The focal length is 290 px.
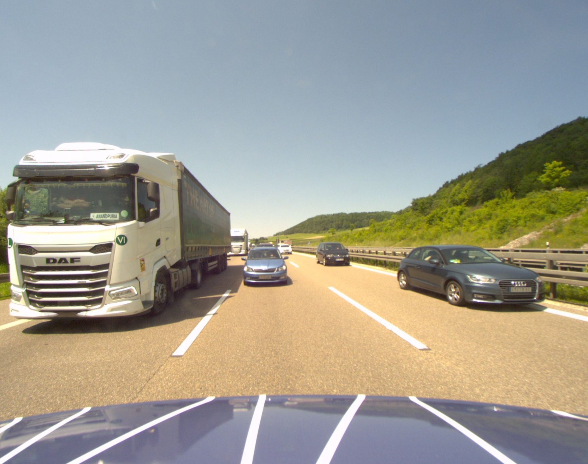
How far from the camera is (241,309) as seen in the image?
737 cm

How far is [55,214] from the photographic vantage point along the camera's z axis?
6.08 meters

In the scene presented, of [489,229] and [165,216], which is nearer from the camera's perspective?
[165,216]

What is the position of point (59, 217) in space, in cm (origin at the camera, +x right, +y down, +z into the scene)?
(-530, -34, 606)

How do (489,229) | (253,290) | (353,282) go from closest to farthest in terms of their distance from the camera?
(253,290), (353,282), (489,229)

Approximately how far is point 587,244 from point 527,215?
12032 mm

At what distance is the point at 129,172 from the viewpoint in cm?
525

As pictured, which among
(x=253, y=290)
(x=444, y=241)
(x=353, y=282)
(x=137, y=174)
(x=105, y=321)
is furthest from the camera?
(x=444, y=241)

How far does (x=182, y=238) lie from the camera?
815 cm

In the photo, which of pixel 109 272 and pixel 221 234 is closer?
pixel 109 272

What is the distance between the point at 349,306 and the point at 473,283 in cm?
277

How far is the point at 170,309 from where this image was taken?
7.31 metres

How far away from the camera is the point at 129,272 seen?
501cm

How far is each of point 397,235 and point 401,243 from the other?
20.8 ft

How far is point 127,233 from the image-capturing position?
5029 mm

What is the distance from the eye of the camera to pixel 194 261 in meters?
9.54

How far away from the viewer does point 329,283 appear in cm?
1223

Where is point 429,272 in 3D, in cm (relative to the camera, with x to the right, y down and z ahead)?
(341, 108, 793)

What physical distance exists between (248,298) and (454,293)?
5436 mm

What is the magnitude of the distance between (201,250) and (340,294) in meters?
5.15

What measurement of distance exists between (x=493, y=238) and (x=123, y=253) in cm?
4862

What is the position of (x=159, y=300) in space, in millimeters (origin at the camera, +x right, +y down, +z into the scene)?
(-3056, 1548, 6199)

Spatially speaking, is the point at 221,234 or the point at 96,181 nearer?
the point at 96,181
